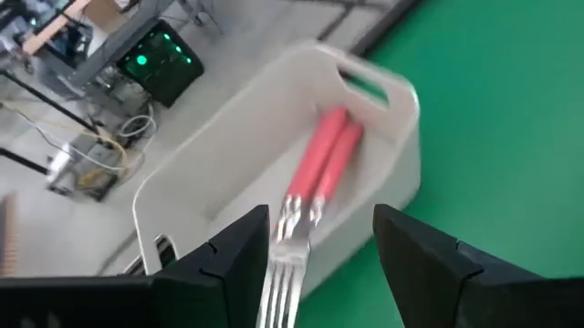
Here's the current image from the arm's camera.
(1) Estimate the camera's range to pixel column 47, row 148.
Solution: 281.7 centimeters
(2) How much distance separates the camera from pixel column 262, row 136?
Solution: 27.9 centimeters
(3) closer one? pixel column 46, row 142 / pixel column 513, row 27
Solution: pixel column 513, row 27
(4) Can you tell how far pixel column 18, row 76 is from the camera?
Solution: 240.2 centimeters
